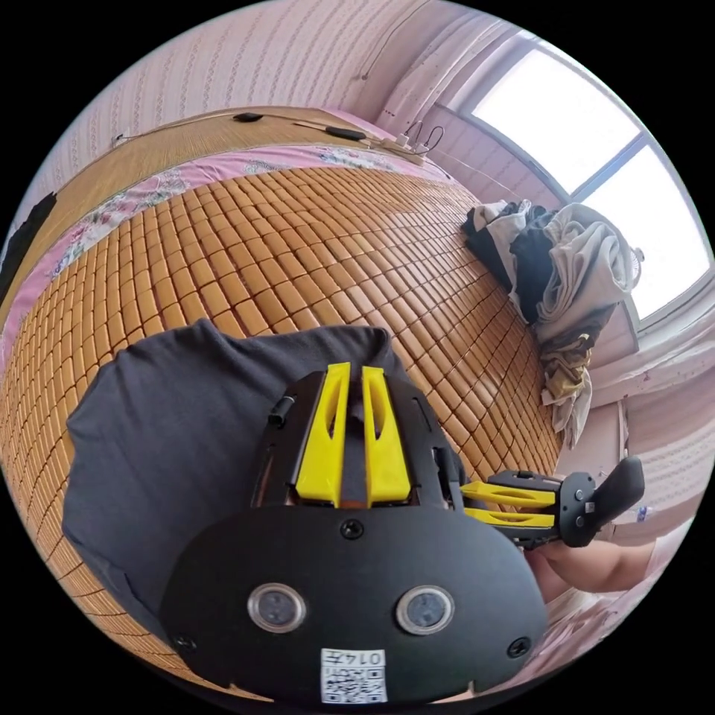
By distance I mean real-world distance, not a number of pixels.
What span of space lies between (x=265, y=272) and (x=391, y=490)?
0.236 meters

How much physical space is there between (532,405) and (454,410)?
0.229 meters

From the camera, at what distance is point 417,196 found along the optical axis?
42.1 centimetres

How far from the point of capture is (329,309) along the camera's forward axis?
22.4cm

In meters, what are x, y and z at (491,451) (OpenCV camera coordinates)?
(0.184, 0.120, 0.245)

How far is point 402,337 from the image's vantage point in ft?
0.822

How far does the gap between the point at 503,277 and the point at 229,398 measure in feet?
1.845

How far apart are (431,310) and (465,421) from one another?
0.161 metres

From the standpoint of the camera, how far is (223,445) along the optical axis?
0.477ft

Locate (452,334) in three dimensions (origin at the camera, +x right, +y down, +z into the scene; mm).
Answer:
(135, -46, 285)

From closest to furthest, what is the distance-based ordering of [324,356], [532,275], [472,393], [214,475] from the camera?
[214,475]
[324,356]
[472,393]
[532,275]

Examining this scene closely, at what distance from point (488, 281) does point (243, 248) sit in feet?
1.545

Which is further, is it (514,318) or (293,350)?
(514,318)

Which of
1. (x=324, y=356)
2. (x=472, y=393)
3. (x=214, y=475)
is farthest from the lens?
(x=472, y=393)

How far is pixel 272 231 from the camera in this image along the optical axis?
229 millimetres

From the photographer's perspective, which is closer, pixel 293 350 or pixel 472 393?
pixel 293 350

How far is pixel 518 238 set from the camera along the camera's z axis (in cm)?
29.9

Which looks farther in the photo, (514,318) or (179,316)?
(514,318)

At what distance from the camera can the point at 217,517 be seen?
0.122m

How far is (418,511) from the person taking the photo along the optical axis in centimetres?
5.0

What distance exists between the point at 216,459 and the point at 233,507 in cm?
4.3

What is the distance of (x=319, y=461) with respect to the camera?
0.069 m

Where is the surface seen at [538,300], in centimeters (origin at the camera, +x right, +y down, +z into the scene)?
(41.0, -14.9, 36.2)
